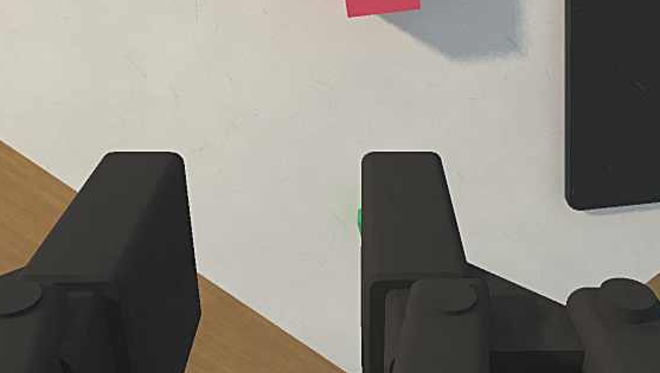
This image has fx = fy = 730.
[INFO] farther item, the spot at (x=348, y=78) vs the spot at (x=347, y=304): The spot at (x=347, y=304)
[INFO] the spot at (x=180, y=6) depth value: 0.420 metres
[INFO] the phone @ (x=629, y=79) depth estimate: 0.420 metres
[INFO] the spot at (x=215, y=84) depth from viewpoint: 0.442 metres
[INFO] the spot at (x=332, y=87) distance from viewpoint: 0.439 metres
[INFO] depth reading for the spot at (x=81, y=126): 0.459 metres
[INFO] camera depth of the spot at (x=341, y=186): 0.472 metres
